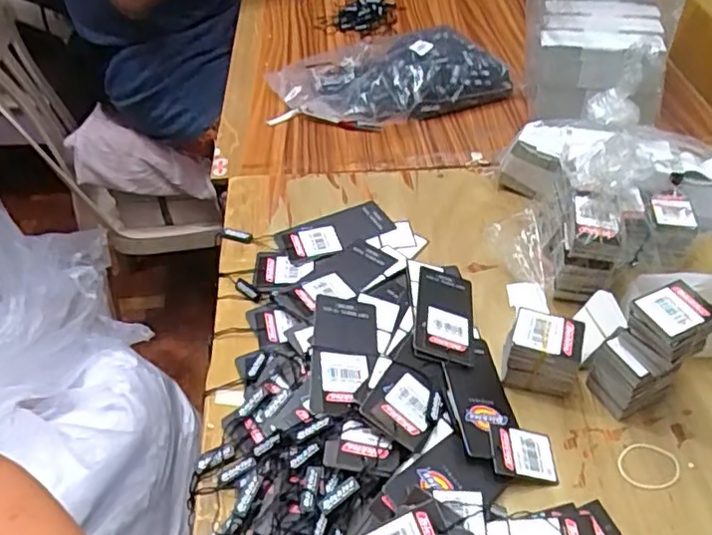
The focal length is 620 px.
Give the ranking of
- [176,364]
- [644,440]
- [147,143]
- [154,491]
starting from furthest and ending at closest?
[176,364]
[147,143]
[154,491]
[644,440]

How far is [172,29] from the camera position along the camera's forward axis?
105.3 centimetres

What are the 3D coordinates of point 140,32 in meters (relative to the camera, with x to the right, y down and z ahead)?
(-0.336, -0.369, 1.007)

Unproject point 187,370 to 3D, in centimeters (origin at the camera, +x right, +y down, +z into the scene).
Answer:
(-42.0, 25.8, 159.2)

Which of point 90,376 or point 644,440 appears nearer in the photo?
point 644,440

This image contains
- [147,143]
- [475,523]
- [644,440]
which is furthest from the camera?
[147,143]

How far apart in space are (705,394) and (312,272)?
1.101 feet

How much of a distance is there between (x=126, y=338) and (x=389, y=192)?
2.215 feet

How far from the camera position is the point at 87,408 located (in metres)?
0.988

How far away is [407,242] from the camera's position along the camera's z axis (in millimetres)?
586

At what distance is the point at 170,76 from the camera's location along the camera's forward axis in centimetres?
103.6

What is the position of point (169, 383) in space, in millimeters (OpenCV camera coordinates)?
(-318, 199, 1091)

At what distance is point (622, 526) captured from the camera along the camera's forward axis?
0.397m

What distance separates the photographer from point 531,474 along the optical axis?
0.419 m

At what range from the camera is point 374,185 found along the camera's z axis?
64.9 centimetres

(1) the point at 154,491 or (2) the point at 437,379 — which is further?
(1) the point at 154,491

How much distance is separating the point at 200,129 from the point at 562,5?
64.7cm

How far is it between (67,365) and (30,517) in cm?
81.0

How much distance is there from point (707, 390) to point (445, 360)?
0.696 ft

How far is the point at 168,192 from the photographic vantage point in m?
1.256

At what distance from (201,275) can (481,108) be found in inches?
49.09

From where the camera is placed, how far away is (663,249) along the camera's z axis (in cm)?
53.5

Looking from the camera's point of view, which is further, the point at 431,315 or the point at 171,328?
the point at 171,328
